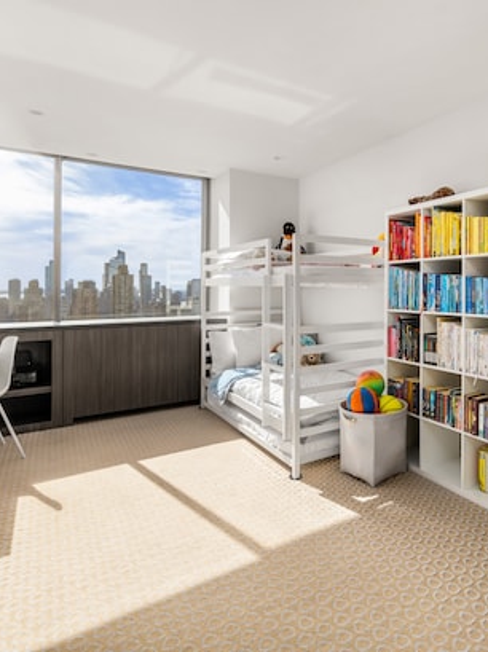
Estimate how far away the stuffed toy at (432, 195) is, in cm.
309.7
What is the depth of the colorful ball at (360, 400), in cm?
299.0
